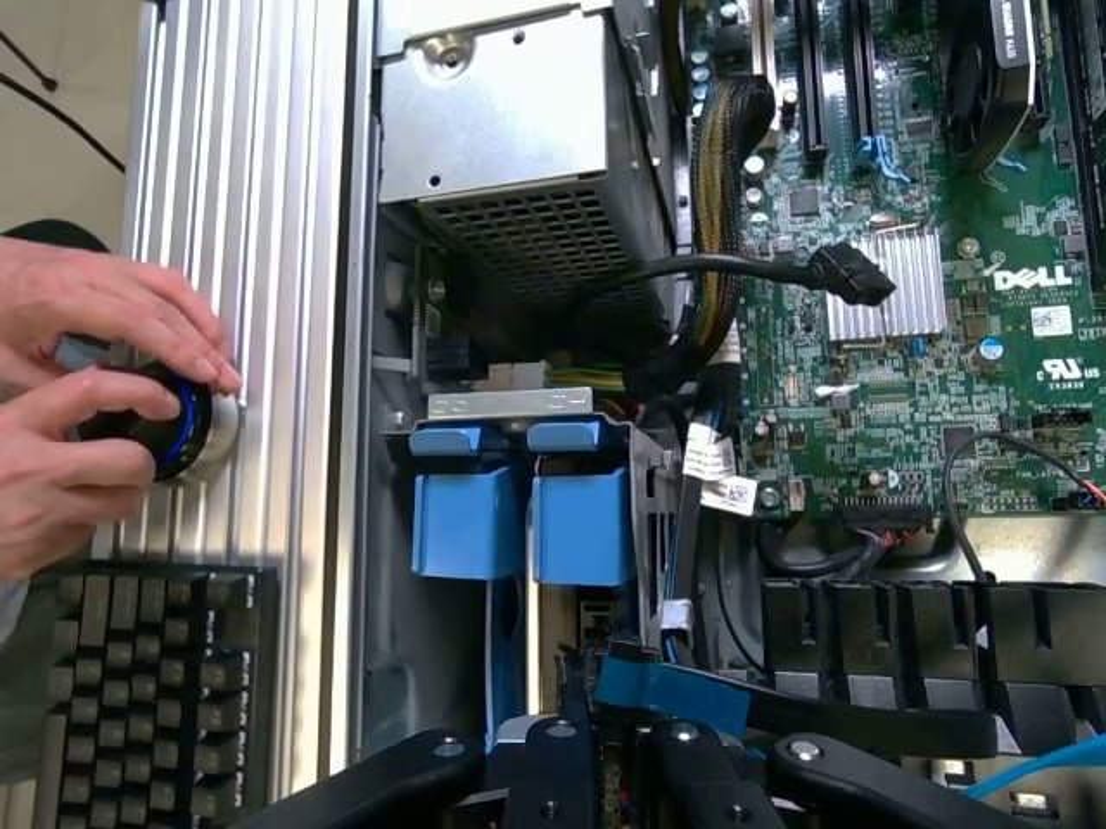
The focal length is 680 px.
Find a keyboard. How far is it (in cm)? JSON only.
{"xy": [163, 674], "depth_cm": 33.7}
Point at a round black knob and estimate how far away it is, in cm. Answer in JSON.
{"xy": [175, 441], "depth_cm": 36.1}
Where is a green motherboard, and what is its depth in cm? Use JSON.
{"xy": [858, 413], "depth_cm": 28.0}
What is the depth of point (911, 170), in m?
0.286
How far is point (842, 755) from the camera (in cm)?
9.9
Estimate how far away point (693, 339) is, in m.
0.231
